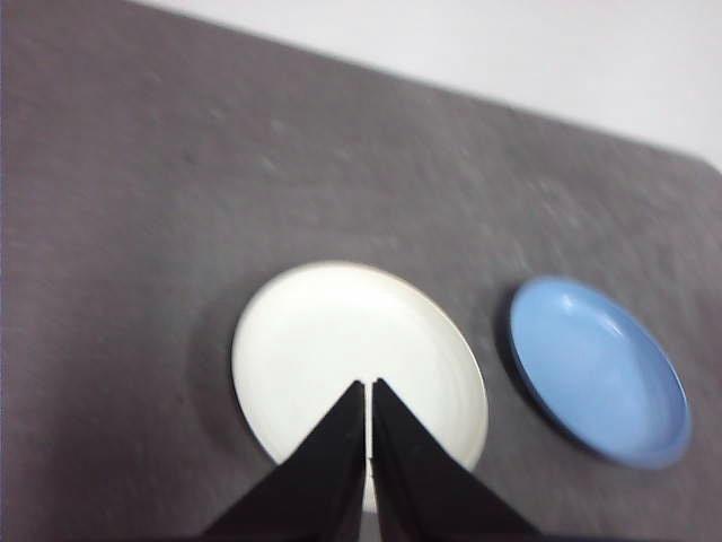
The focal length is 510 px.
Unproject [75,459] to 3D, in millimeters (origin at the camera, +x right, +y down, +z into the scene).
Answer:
(-170, 108, 297)

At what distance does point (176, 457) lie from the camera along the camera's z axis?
1.046 ft

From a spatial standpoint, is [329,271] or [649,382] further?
[649,382]

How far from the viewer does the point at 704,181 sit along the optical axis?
100.2 cm

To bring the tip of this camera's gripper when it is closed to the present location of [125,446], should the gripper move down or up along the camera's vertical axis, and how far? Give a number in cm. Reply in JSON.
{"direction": "down", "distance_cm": 7.6}

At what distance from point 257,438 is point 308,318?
12.0 cm

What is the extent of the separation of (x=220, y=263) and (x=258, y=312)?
0.229 ft

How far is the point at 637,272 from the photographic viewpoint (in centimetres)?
68.3

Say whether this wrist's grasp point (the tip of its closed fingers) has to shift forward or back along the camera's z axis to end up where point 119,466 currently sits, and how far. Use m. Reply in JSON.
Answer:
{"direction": "forward", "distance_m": 0.181}

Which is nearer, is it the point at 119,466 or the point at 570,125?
the point at 119,466

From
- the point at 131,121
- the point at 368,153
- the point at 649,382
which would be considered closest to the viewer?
the point at 131,121

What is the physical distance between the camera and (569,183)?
76.7 cm

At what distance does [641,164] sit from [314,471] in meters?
1.01

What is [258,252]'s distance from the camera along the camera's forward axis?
1.474ft

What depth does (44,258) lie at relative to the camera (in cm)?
36.8

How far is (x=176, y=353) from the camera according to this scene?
36.2cm

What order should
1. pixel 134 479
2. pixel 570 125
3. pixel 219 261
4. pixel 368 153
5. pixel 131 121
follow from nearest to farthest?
pixel 134 479 → pixel 219 261 → pixel 131 121 → pixel 368 153 → pixel 570 125

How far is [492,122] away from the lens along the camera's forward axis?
79.7 cm

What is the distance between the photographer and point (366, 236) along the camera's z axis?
0.52 m

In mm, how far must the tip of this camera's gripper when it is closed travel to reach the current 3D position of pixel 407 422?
26

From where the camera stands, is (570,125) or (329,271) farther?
(570,125)

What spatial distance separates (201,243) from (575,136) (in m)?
0.71

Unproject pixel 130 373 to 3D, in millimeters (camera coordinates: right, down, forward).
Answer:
(-158, 67, 341)

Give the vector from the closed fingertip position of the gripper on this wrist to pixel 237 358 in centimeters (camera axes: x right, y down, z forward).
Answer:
(-9.1, 3.0, 22.7)

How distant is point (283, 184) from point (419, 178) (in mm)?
179

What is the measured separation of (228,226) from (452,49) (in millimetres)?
482

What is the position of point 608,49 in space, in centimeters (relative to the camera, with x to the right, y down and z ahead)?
(37.8, -35.2, 81.3)
